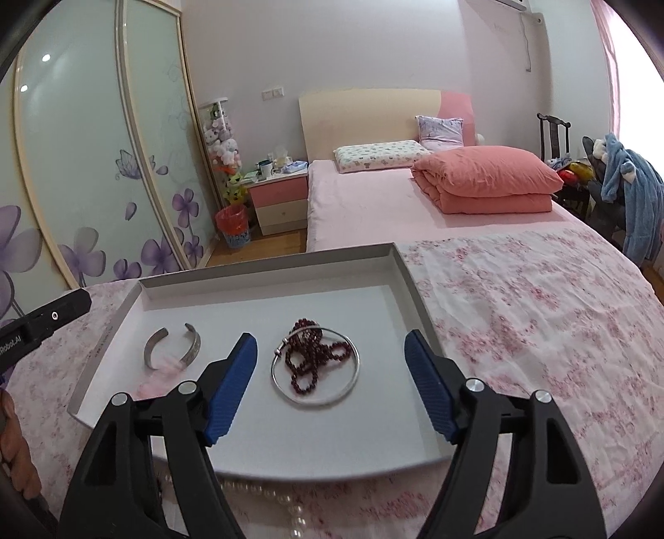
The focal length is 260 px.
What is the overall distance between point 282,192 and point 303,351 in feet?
5.827

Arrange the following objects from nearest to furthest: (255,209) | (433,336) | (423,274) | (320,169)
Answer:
(433,336), (423,274), (320,169), (255,209)

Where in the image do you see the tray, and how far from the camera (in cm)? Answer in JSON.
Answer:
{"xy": [265, 276], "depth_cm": 27.3}

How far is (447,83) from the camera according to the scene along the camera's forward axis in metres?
1.629

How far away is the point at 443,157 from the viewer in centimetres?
102.5

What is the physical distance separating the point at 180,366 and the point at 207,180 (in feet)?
7.110

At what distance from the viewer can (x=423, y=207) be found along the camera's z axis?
110.0cm

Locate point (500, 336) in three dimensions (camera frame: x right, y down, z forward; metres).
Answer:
(0.145, 0.058, 0.181)

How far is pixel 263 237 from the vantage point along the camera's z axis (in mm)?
1998

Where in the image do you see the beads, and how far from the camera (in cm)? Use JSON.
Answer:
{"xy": [309, 358], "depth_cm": 18.7}

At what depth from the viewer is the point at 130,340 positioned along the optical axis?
0.746 feet

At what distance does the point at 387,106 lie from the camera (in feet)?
5.662

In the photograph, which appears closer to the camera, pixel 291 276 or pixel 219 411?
pixel 219 411

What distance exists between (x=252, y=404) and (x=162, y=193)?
1634 millimetres

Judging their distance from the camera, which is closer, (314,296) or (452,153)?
(314,296)

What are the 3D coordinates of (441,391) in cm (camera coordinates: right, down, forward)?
(3.6, 4.0, 7.1)

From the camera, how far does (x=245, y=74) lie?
1.550m

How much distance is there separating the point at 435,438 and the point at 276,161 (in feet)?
6.828

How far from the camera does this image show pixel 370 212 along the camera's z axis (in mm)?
1119

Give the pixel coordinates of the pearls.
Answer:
(296, 511)

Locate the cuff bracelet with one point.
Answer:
[172,347]
